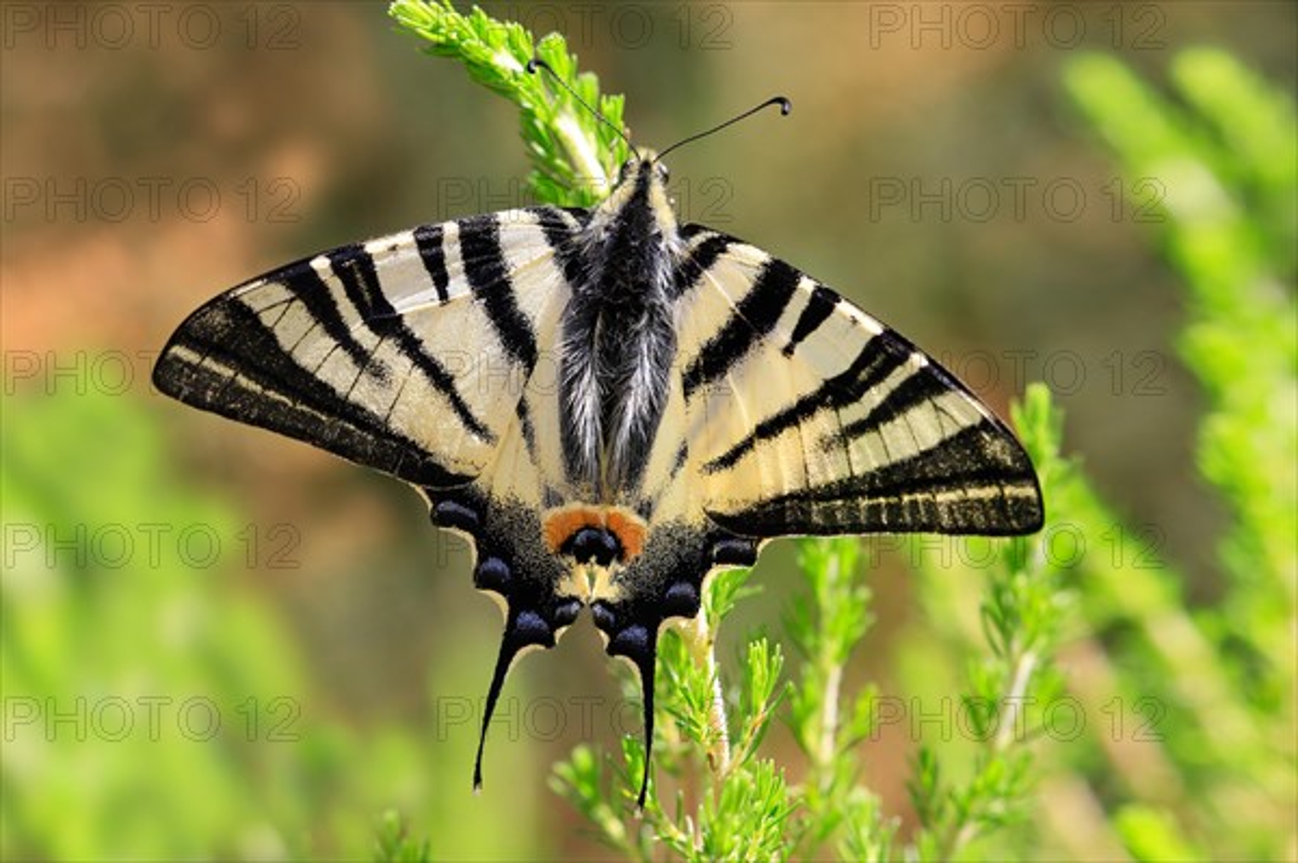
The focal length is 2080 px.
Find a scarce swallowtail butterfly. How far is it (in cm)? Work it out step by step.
Position in the image: (602, 405)
Edges: (174, 334), (1037, 483)
Apparent size = √((1037 - 174)² + (483 - 334)²) = 876 px
True size ≈ 7.0 cm
Distance from the camera = focal length × true size / apparent size = 2080 × 7.0 / 876 = 16.6 cm
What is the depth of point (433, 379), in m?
0.17
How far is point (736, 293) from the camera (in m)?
0.17
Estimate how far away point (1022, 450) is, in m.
0.15
